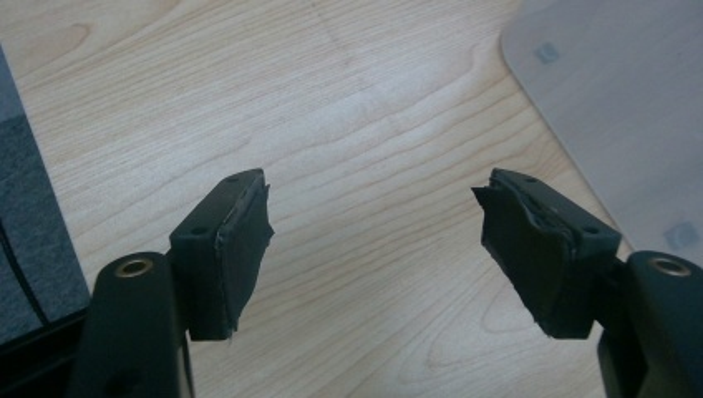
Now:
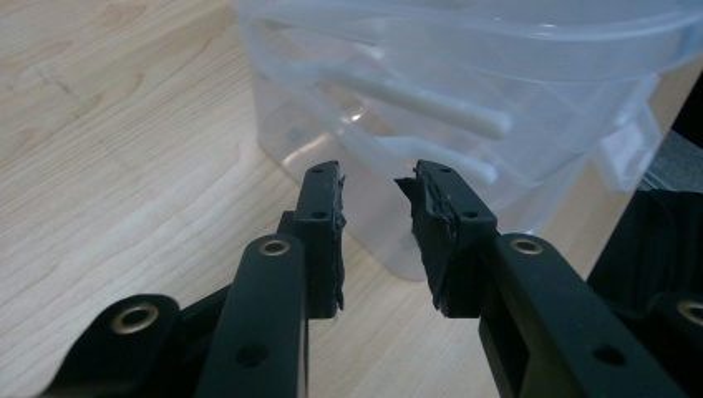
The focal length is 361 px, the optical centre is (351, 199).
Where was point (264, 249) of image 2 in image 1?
on the gripper
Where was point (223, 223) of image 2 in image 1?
[441, 143]
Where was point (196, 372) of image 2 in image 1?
on the gripper
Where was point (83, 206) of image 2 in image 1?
[285, 78]
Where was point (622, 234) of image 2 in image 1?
out of view
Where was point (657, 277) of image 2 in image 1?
out of view
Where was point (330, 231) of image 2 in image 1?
on the gripper
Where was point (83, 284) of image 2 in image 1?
[274, 171]
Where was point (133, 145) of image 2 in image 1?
[349, 18]
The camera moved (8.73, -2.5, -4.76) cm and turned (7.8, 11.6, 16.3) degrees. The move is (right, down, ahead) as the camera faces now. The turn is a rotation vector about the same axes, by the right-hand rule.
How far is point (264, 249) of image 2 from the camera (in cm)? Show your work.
In image 1: it moves with the camera, so can't triangulate
Depth by eye: about 7.8 cm
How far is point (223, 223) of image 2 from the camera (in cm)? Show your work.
In image 1: (441, 143)
Lens distortion: small
With the camera's turn undone = (441, 143) rotated by (-7.8, -11.6, -16.3) degrees = (355, 181)
Parallax in x = 355 - 223 = 132 px
Pixels from centre = 355 - 351 = 4 px
Depth = (focal length * move right - pixels from centre * move ahead) / parallax = (361 * 8.73 - 4 * (-4.76)) / 132 = (3151.53 - (-19.04)) / 132 = 3170.57 / 132 = 24.0 cm
